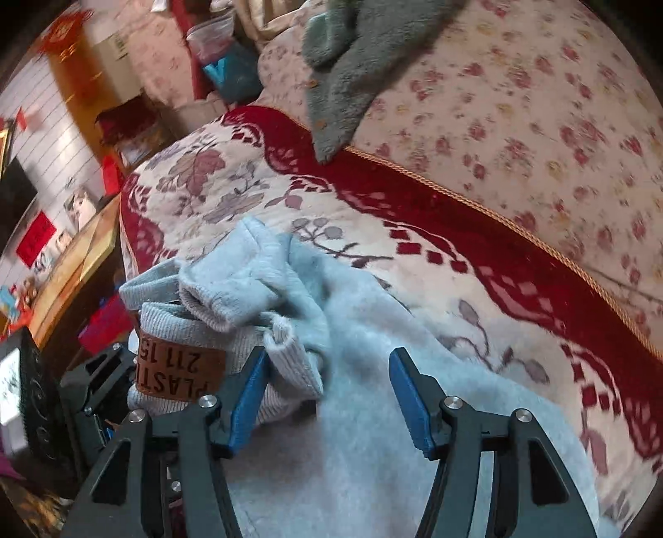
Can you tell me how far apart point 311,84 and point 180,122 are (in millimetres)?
1197

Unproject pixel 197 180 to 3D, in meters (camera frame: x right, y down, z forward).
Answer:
(-0.293, -0.237, 0.487)

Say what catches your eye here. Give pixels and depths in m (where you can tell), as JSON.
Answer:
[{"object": "pants", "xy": [373, 455], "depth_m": 0.120}, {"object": "wooden table", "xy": [71, 265]}, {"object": "ribbed cuff", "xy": [286, 364], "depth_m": 0.112}]

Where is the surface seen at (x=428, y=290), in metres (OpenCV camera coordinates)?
(0.101, 0.005, 0.243)

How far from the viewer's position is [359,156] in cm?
41.6

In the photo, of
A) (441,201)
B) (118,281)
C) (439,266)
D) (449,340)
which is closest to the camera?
(449,340)

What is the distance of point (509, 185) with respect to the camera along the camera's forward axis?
24.4 centimetres

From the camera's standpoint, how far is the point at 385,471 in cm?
11.4

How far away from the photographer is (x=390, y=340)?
150 mm

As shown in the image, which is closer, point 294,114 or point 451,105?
point 451,105

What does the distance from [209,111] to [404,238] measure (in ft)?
4.65

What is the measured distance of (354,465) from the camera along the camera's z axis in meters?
0.12

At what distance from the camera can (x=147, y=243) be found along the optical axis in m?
0.45

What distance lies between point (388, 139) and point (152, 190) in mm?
523

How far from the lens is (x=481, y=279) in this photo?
0.24 metres

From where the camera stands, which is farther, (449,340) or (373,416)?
(449,340)

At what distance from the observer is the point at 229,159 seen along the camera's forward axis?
0.51 metres

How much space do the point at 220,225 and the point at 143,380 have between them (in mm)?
354
